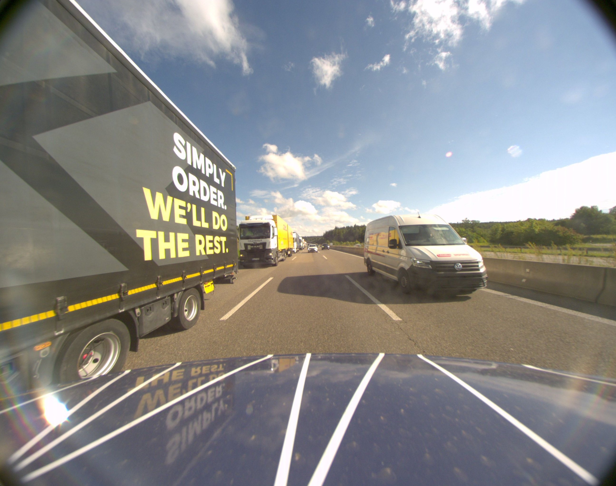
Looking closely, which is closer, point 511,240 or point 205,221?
point 205,221

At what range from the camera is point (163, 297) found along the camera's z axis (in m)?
3.20

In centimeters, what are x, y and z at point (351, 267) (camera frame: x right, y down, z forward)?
(287, 148, 1459)

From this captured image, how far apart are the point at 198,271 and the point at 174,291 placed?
2.14 ft

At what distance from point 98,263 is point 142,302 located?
0.83m

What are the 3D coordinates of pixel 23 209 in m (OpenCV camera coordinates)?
(-2.21, -0.28, 1.68)

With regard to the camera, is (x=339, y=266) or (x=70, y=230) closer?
(x=70, y=230)

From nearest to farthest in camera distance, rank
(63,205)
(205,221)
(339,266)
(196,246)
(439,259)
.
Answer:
(63,205)
(196,246)
(205,221)
(439,259)
(339,266)

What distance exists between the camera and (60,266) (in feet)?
6.30

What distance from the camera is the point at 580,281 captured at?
17.5ft

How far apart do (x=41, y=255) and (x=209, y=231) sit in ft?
10.0

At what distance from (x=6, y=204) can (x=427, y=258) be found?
7.92 m

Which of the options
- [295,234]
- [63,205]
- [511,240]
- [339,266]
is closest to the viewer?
[63,205]

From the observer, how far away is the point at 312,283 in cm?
916

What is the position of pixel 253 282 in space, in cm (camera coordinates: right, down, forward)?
(-257, 173, 1003)

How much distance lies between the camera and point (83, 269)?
2123mm

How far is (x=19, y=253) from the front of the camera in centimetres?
164

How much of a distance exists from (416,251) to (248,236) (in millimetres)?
12118

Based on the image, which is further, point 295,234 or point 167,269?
point 295,234

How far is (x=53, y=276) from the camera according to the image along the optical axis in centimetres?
184

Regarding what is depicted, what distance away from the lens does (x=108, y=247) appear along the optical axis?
7.74 feet

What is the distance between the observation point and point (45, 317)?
5.81 ft

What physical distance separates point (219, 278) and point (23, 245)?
359cm
